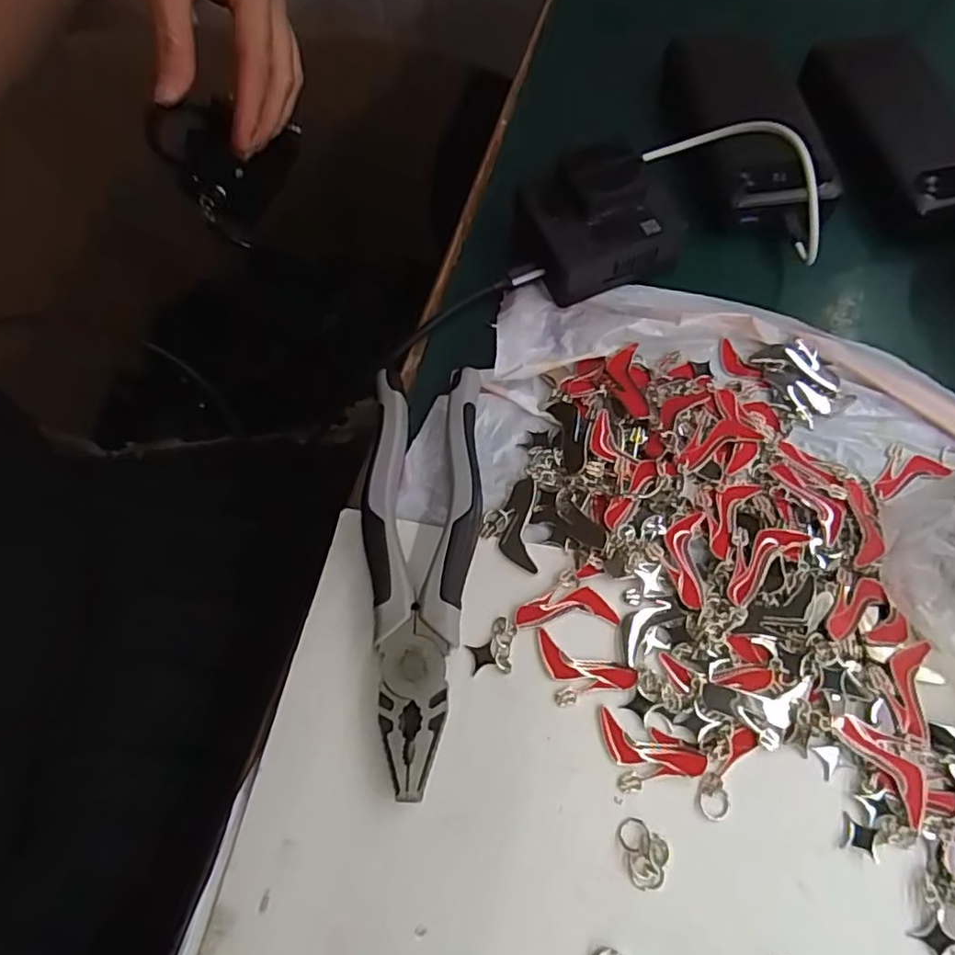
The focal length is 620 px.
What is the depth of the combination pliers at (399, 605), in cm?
28.6
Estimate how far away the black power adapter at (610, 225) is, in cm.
34.6
